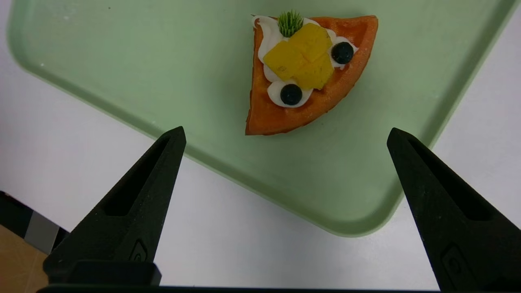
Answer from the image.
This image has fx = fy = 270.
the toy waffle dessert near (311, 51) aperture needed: 6.8cm
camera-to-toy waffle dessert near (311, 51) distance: 15.1cm
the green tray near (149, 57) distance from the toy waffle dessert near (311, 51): 15.4cm
